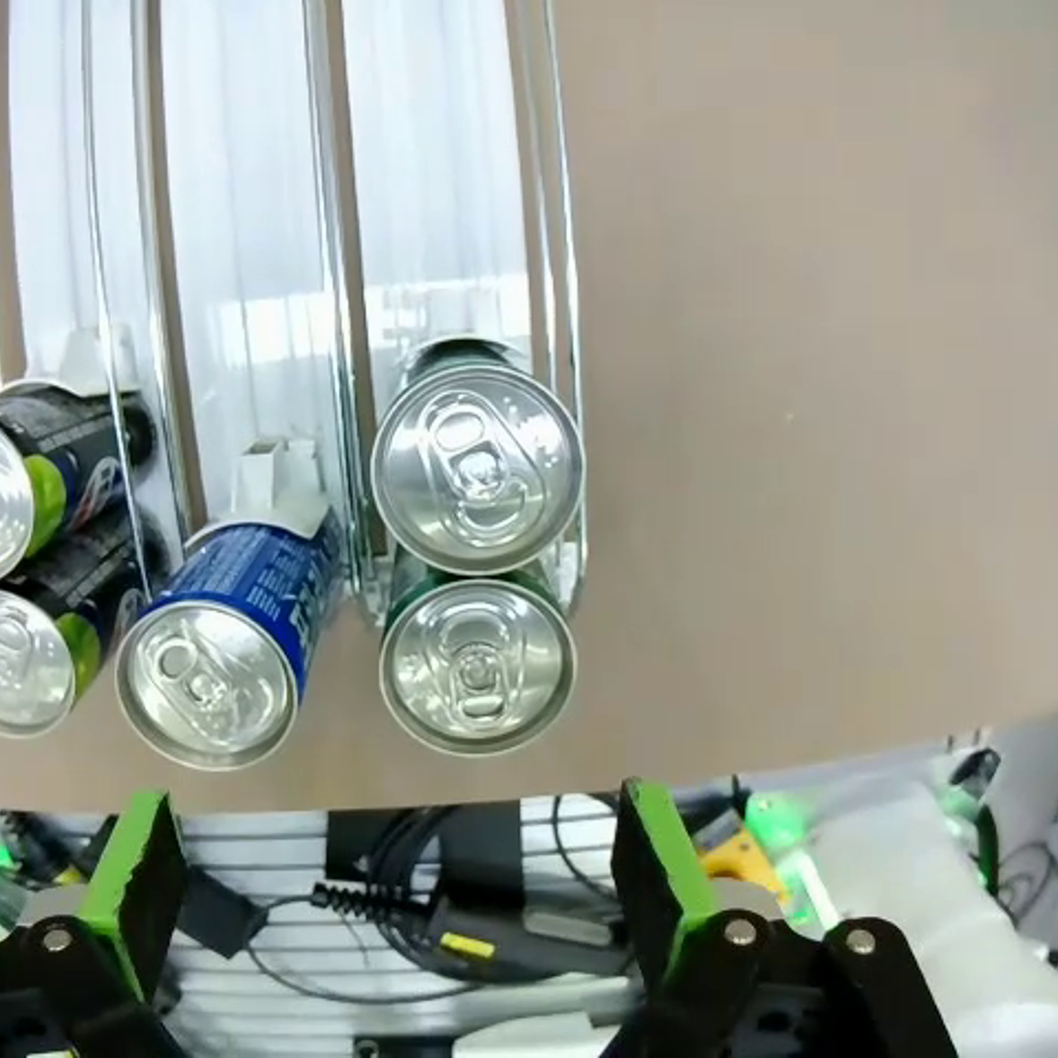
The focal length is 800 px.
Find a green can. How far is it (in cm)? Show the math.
Location: (474, 649)
Endpoints: (382, 648), (573, 668)
Size in the image = sqrt((573 - 382)^2 + (668 - 648)^2) = 192 px
Physical size ≈ 5.0 cm
Depth = focal length * physical size / size in the image = 800 * 5.0 / 192 = 20.8 cm
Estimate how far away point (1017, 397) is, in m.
0.316
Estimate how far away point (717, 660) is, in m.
0.359
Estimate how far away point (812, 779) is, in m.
0.545
